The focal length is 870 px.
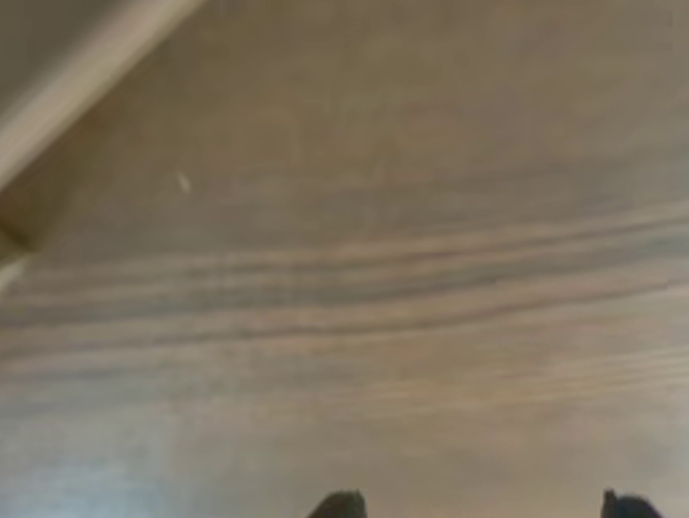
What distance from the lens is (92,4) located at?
0.830ft

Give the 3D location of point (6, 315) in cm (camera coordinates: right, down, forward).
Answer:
(-10.4, 1.7, 29.4)

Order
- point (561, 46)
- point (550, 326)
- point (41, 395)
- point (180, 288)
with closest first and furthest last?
1. point (561, 46)
2. point (550, 326)
3. point (180, 288)
4. point (41, 395)

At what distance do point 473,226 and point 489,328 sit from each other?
3.1 cm

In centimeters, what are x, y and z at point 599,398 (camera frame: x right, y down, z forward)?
(7.6, 4.1, 25.1)

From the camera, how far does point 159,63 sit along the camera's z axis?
0.253 metres

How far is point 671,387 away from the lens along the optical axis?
0.244 metres

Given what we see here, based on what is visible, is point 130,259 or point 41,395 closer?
point 130,259

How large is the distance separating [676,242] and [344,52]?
105mm

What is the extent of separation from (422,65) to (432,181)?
0.032 metres

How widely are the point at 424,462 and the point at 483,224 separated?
0.080m

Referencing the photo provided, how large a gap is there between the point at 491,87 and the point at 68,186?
13.0cm

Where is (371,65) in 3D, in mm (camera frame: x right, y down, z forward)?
(8, -53, 237)

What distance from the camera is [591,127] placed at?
22.6 cm

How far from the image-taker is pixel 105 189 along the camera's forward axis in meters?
0.271

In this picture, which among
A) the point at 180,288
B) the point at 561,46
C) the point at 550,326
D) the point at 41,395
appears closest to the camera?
the point at 561,46

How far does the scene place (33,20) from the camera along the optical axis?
259mm

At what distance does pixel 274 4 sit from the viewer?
0.784 feet

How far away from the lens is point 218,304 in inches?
10.77

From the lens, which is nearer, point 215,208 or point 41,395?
point 215,208

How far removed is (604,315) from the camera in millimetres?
242

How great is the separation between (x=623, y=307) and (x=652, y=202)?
32 mm

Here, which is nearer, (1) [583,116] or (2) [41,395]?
(1) [583,116]
